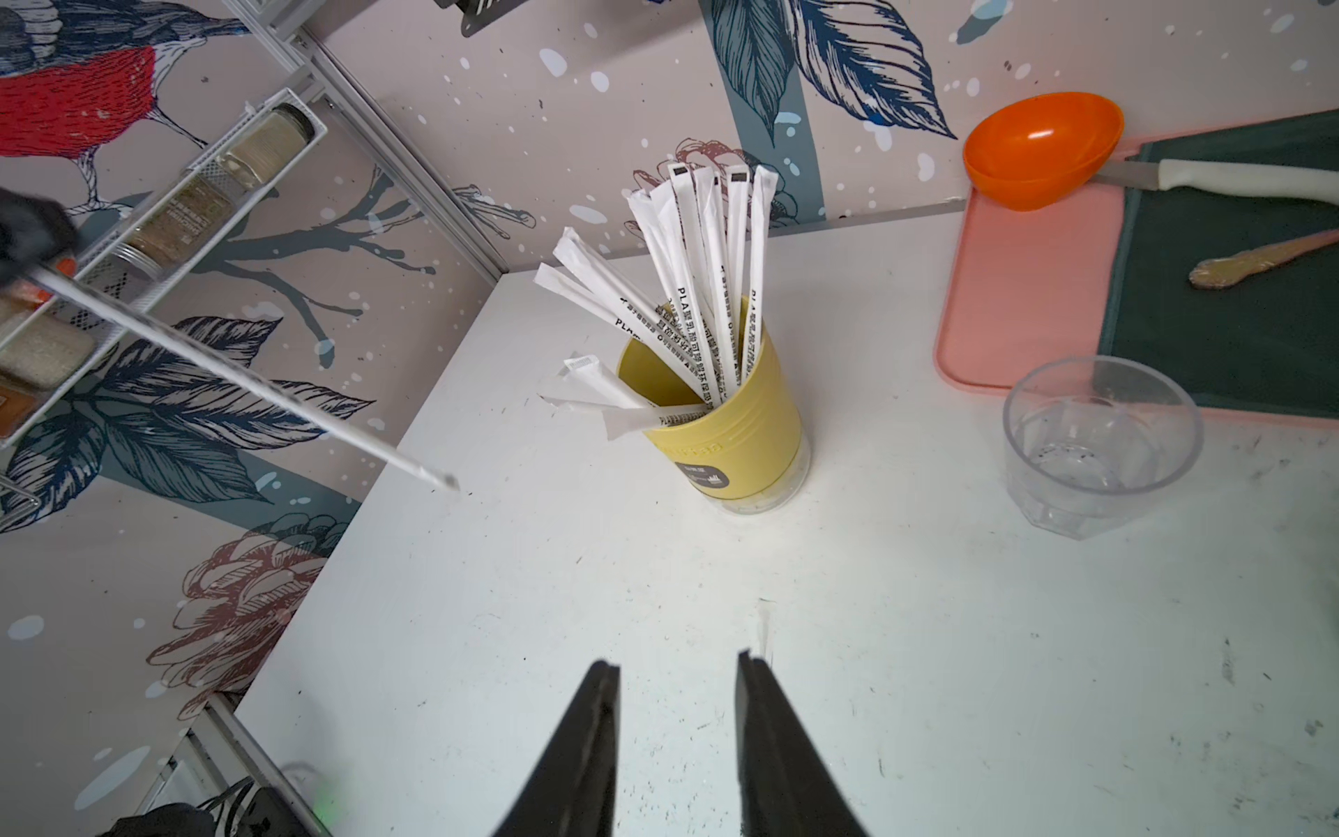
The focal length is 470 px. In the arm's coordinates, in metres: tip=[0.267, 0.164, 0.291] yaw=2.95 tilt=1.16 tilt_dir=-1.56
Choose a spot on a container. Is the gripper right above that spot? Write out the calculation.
Container: pixel (1104, 425)
Going straight down, the gripper lands at: (854, 762)
Gap right in the picture ≈ 0.195 m
Gap up in the picture ≈ 0.162 m
Picture right, in the arm's axes = (cos(yaw), sin(yaw)) = (cos(2.95), sin(2.95)) = (-0.982, 0.190)
Picture up, in the arm's axes = (-sin(yaw), cos(yaw)) = (-0.190, -0.982)
Move = gap right * picture right + gap up * picture up = 0.195 * (-0.982, 0.190) + 0.162 * (-0.190, -0.982) = (-0.222, -0.122) m
New position = tip + move = (0.267, 0.164) + (-0.222, -0.122) = (0.045, 0.042) m
Distance to move = sqrt((-0.222)^2 + (-0.122)^2) = 0.253 m
Lined up (within 0.02 m)? 0.253 >= 0.02, so no
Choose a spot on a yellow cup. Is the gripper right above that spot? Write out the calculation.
Yellow cup: pixel (741, 451)
Going straight down, the gripper lands at: (854, 762)
Gap right in the picture ≈ -0.027 m
Gap up in the picture ≈ 0.162 m
Picture right, in the arm's axes = (cos(yaw), sin(yaw)) = (cos(2.95), sin(2.95)) = (-0.982, 0.190)
Picture up, in the arm's axes = (-sin(yaw), cos(yaw)) = (-0.190, -0.982)
Move = gap right * picture right + gap up * picture up = -0.027 * (-0.982, 0.190) + 0.162 * (-0.190, -0.982) = (-0.004, -0.164) m
New position = tip + move = (0.267, 0.164) + (-0.004, -0.164) = (0.263, 0.000) m
Distance to move = sqrt((-0.004)^2 + (-0.164)^2) = 0.164 m
Lined up (within 0.02 m)? 0.164 >= 0.02, so no
